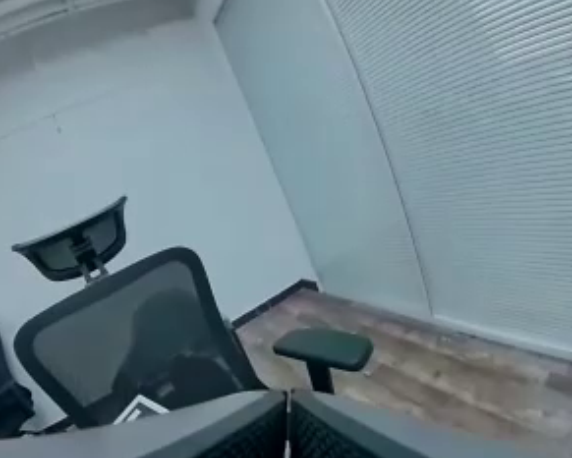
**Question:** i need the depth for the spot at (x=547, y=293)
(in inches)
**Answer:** Approx. 36.6 inches.

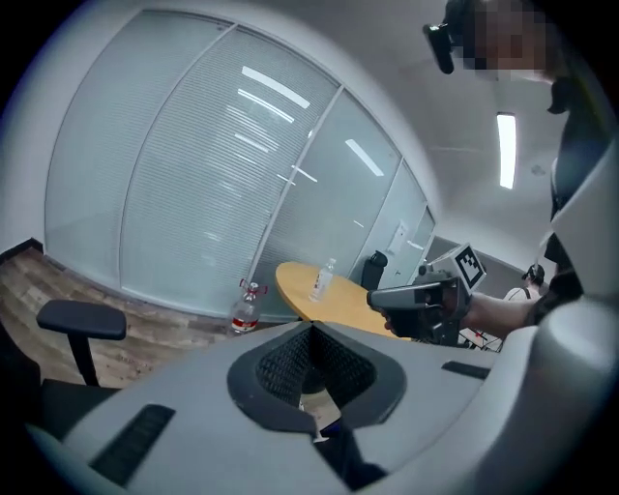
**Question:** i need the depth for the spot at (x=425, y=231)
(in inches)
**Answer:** Approx. 100.4 inches.

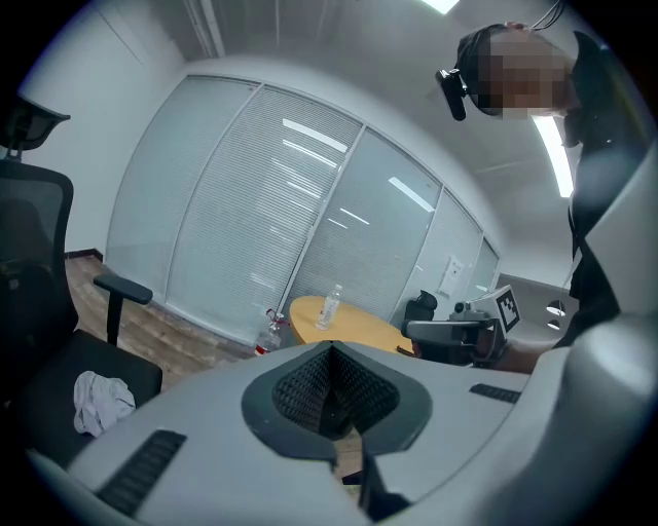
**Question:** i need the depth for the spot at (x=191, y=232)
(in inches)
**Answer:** Approx. 41.4 inches.

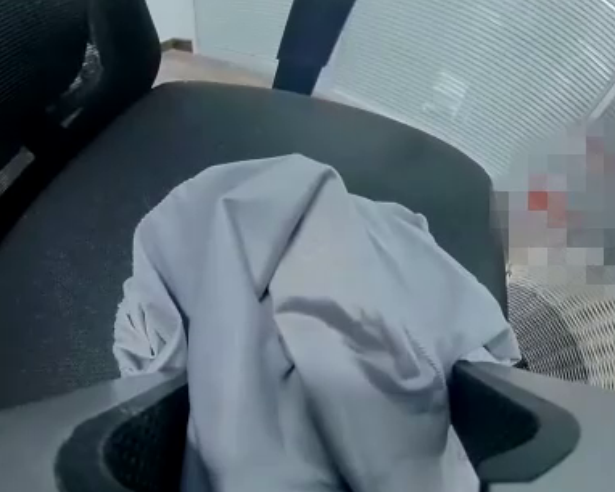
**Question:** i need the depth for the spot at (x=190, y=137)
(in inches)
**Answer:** Approx. 8.7 inches.

